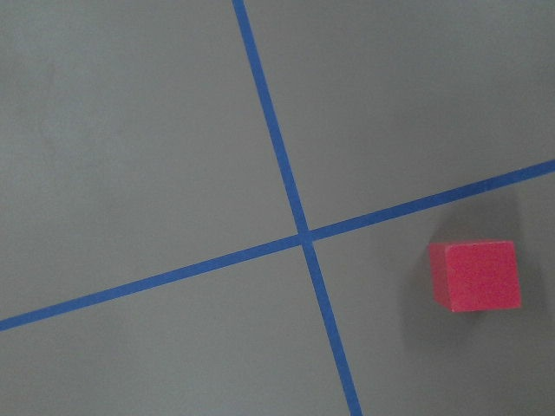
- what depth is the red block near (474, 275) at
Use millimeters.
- 296 millimeters
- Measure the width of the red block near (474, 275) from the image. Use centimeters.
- 6.3 centimeters
